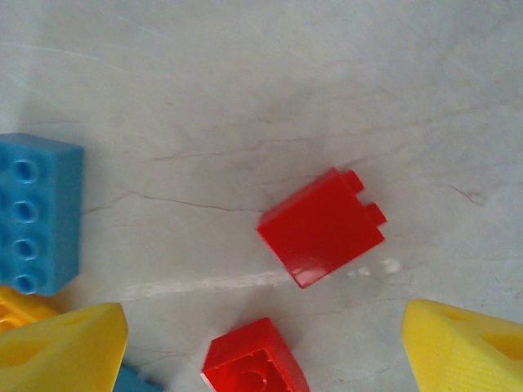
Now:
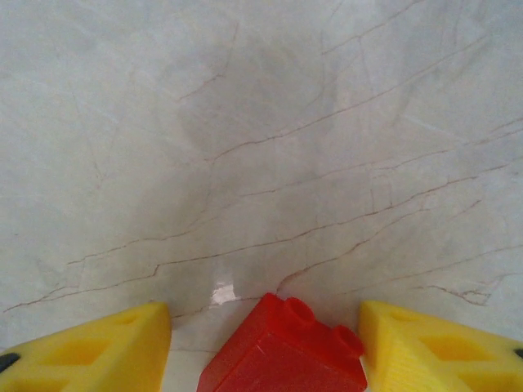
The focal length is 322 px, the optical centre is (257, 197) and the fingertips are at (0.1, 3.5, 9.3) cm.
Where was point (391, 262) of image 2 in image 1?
[424, 162]
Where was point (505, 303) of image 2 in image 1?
[498, 206]
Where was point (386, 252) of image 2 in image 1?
[420, 154]
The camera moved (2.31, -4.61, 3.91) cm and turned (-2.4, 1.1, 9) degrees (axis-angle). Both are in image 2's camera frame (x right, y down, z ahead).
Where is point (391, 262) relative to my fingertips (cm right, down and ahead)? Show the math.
In image 1: (424, 162)
Lens distortion: small
With the camera's turn undone = (424, 162) rotated by (2.4, -1.1, -9) degrees = (409, 124)
Disparity in y = 124 − 262 = -138 px
Pixels from centre = 124 − 197 = -73 px
Depth = (focal length × move down − pixels from centre × move ahead) ÷ disparity = (322 × (-4.61) − (-73) × 3.91) ÷ (-138) = (-1484.42 − (-285.43)) ÷ (-138) = -1198.99 ÷ (-138) = 8.7 cm
Right of the camera = (x − centre x) × depth ÷ focal length = (391 − 257) × 8.7 ÷ 322 = 3.6 cm
Down from the camera = (y − centre y) × depth ÷ focal length = (262 − 197) × 8.7 ÷ 322 = 1.8 cm
Offset = (right, down, depth) − fingertips = (3.6, 1.8, 8.7) − (0.1, 3.5, 9.3) = (3.5, -1.7, -0.6) cm
Is that point where the fingertips would close? maybe
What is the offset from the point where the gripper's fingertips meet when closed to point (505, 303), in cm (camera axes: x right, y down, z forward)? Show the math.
In image 1: (498, 206)
Lens distortion: small
With the camera's turn undone = (498, 206) rotated by (2.4, -1.1, -9) degrees = (486, 156)
Disparity in y = 156 − 303 = -147 px
Pixels from centre = 156 − 197 = -41 px
Depth = (focal length × move down − pixels from centre × move ahead) ÷ disparity = (322 × (-4.61) − (-41) × 3.91) ÷ (-147) = (-1484.42 − (-160.31)) ÷ (-147) = -1324.11 ÷ (-147) = 9.0 cm
Right of the camera = (x − centre x) × depth ÷ focal length = (505 − 257) × 9.0 ÷ 322 = 6.9 cm
Down from the camera = (y − centre y) × depth ÷ focal length = (303 − 197) × 9.0 ÷ 322 = 3.0 cm
Offset = (right, down, depth) − fingertips = (6.9, 3.0, 9.0) − (0.1, 3.5, 9.3) = (6.8, -0.5, -0.3) cm
Is that point where the fingertips would close? no
